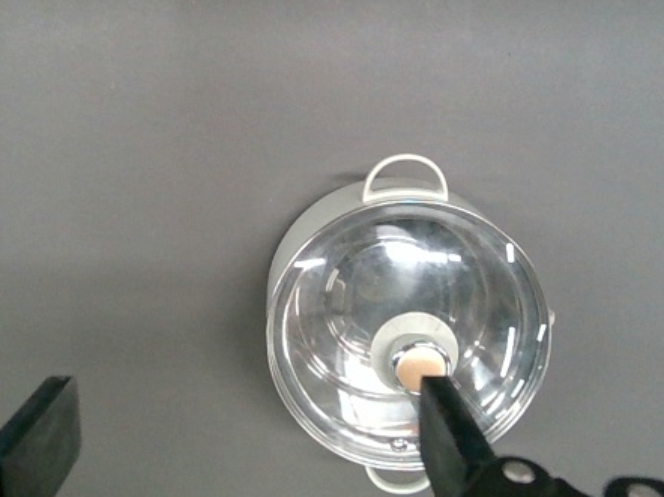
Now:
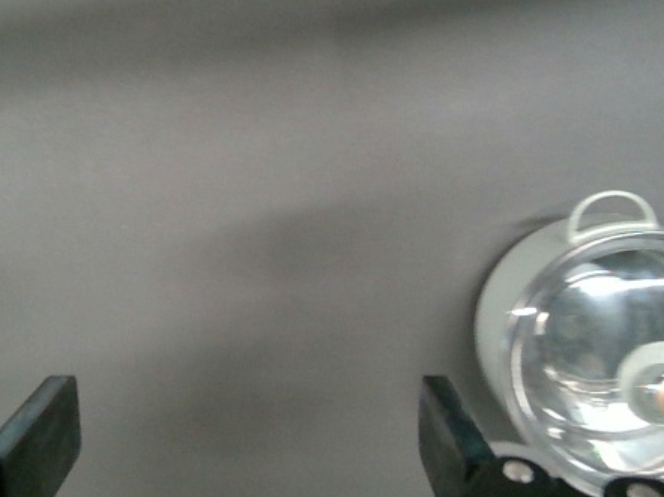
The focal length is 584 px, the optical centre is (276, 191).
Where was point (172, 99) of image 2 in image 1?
out of view
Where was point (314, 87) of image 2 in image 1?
out of view
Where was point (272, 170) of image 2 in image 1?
[89, 71]
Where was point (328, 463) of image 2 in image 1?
[103, 387]
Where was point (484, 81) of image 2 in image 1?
[329, 20]
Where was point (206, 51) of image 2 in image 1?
out of view
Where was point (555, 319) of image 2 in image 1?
[348, 277]
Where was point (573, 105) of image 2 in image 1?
[412, 64]
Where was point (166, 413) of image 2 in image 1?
out of view
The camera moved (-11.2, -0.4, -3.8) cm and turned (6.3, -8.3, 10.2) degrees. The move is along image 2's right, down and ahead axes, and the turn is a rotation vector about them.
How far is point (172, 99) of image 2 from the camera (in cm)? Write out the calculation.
Same point in image 1: out of view, so can't triangulate
Depth by eye: about 68.0 cm
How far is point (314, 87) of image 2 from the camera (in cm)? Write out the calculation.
Same point in image 1: out of view, so can't triangulate
Depth by eye: about 65.5 cm
